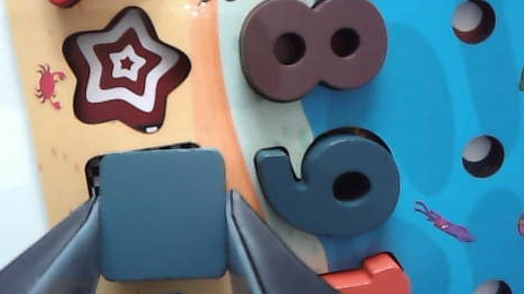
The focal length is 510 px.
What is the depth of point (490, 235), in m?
0.157
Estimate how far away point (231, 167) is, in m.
0.149
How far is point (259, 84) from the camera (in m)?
0.141
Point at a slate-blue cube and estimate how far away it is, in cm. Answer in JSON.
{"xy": [161, 207], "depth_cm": 11.3}
